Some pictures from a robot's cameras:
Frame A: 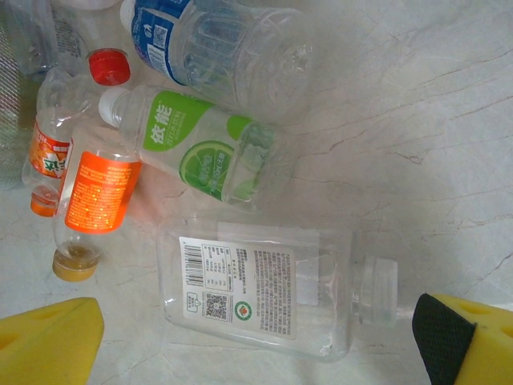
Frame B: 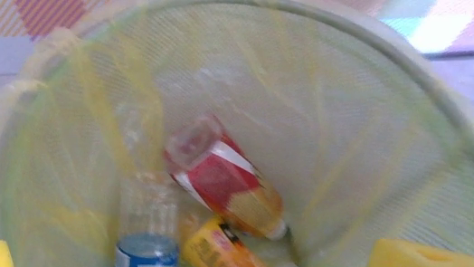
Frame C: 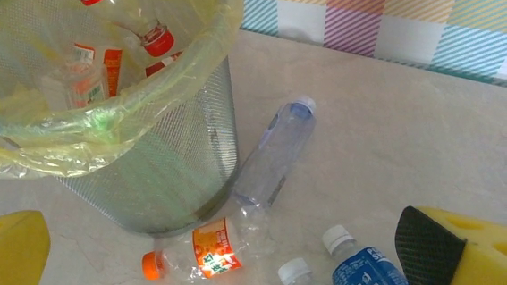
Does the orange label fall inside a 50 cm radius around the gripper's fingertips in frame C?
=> yes
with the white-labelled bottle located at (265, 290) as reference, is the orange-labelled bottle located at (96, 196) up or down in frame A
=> up
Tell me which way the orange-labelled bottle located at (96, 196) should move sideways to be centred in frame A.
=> right
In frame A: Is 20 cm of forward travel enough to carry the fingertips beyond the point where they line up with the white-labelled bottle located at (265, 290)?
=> yes
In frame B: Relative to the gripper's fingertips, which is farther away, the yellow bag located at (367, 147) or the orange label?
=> the orange label
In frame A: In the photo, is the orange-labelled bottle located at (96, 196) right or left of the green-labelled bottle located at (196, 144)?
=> left
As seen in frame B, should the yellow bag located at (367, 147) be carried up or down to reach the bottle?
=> down
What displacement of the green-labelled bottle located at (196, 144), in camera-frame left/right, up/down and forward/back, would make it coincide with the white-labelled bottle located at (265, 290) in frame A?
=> 4.3 cm right, then 9.2 cm down, then 0.1 cm back
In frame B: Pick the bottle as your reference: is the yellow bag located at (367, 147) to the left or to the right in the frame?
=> right
